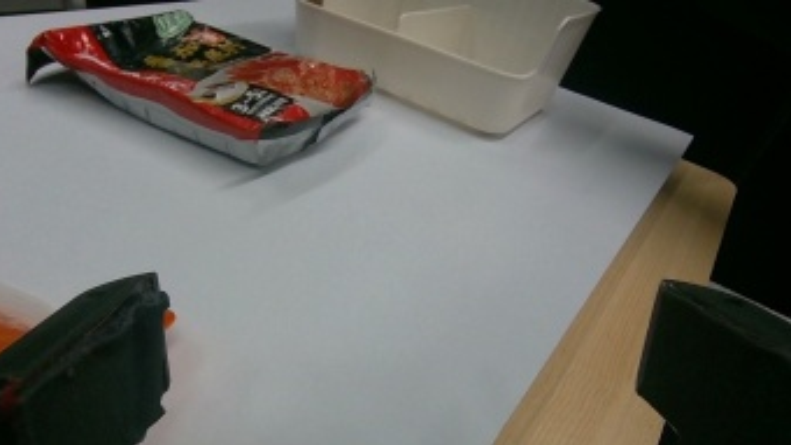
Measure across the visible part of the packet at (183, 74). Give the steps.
True size ≈ 19.6 cm
Edge pixels: (51, 30), (335, 126)
Size in the image = √((335 − 51)² + (126 − 30)²) = 300 px
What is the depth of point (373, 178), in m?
0.320
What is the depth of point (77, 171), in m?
0.270
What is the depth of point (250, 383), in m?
0.187
